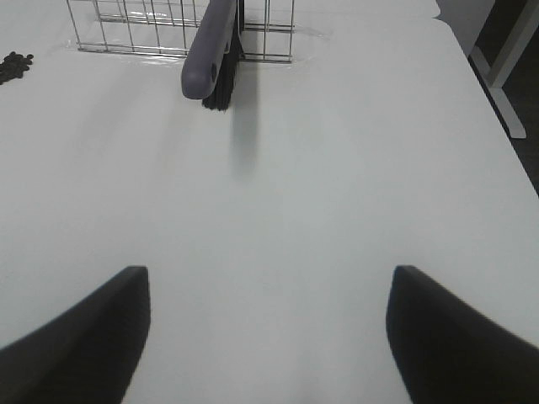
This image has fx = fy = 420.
Quick check: fingertips to the brush at pixel (208,71), along the approach axis, how far? No need to be exact.
approx. 273 millimetres
Gripper-to-brush at pixel (208,71) alignment offset, please. No need to be exact.
left by 47 millimetres, up by 36 millimetres
